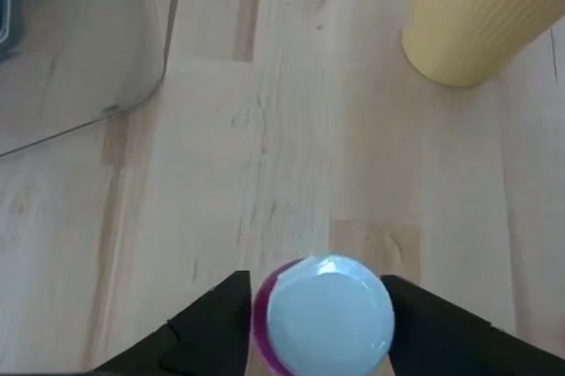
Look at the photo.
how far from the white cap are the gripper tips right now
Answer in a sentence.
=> That's about 20 mm.
